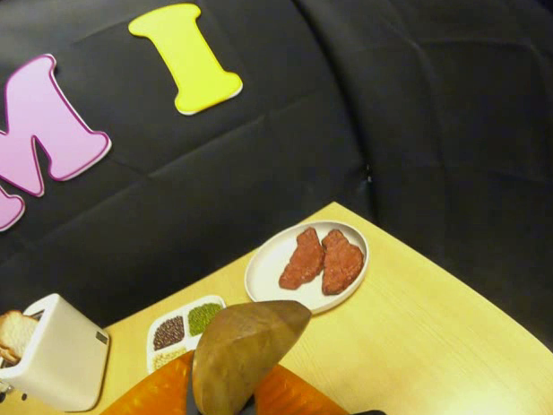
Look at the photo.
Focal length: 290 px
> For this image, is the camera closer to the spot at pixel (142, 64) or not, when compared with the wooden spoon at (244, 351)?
No.
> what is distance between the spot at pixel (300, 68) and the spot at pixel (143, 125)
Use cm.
Just about 41.3 centimeters.
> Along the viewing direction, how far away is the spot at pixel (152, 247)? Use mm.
Estimated at 594 millimeters.
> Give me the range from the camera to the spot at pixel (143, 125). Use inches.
The spot at pixel (143, 125) sits about 20.6 inches away.
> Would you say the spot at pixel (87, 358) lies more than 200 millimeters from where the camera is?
Yes.
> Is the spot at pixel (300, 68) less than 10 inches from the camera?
No.
